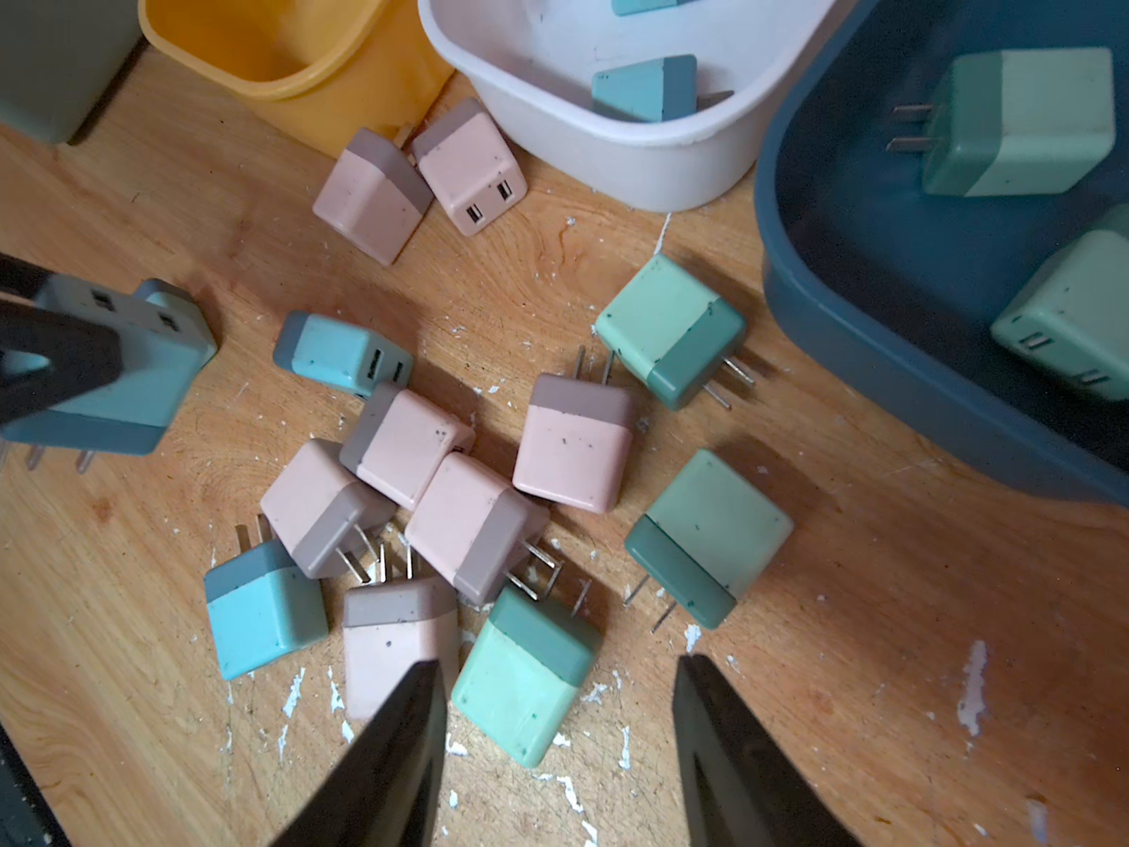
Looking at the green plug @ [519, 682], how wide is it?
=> 0.041 m
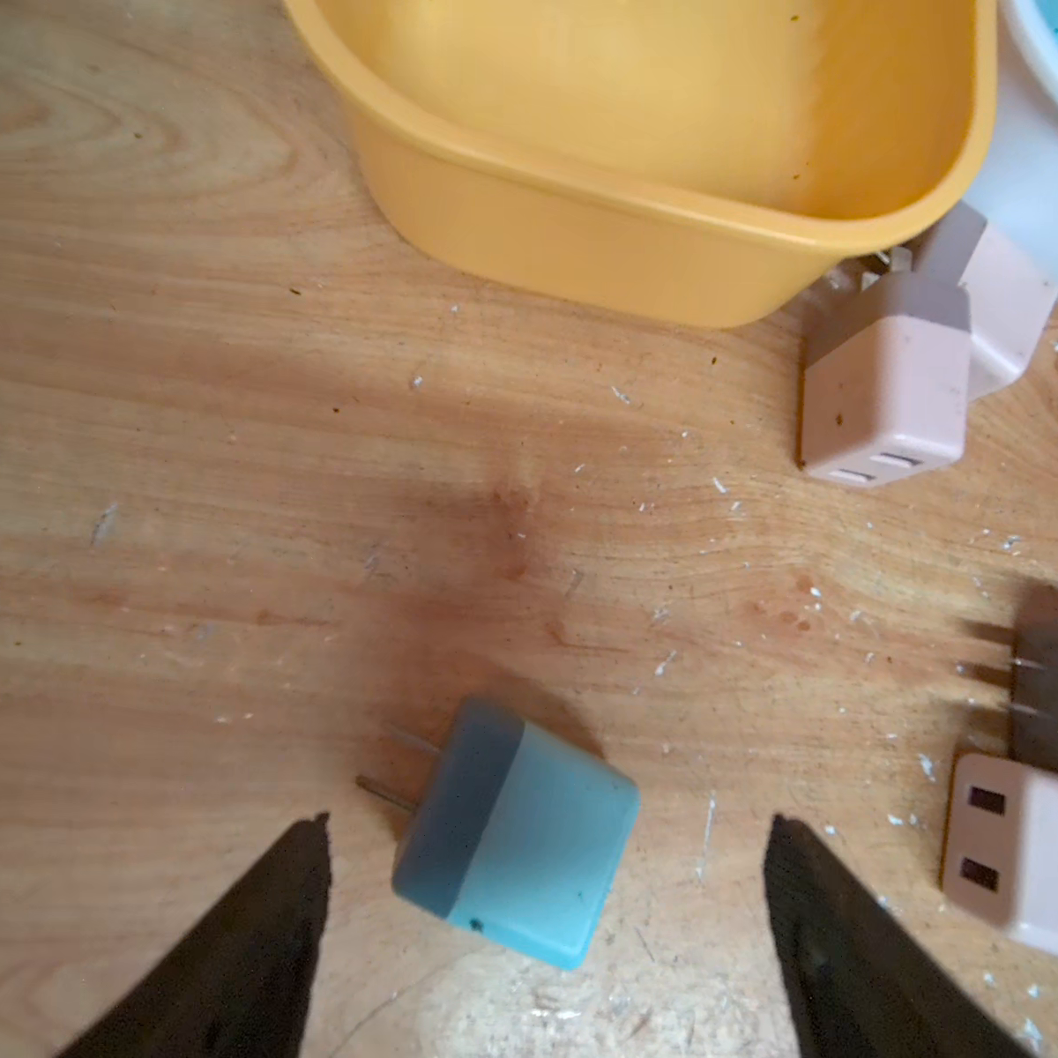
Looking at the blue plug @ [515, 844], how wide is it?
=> 0.044 m
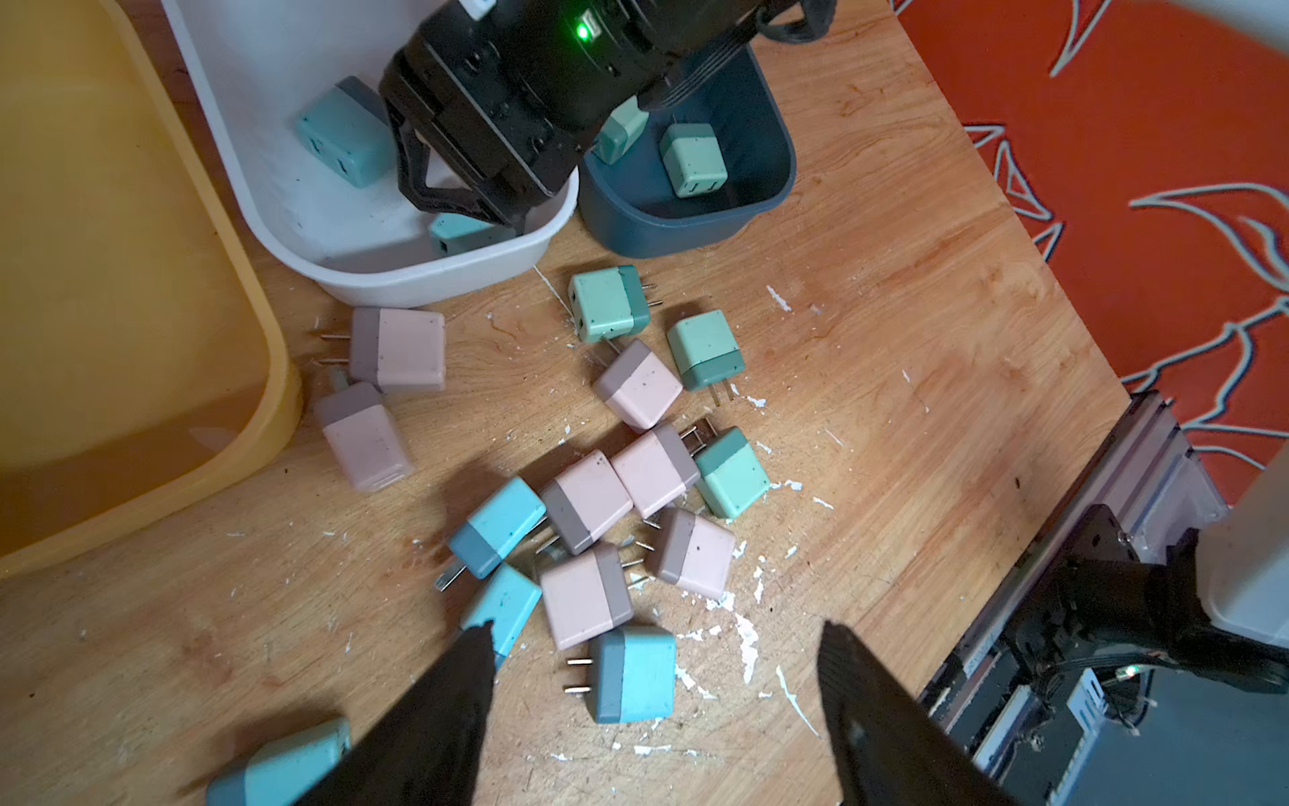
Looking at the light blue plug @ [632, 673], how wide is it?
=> 0.049 m
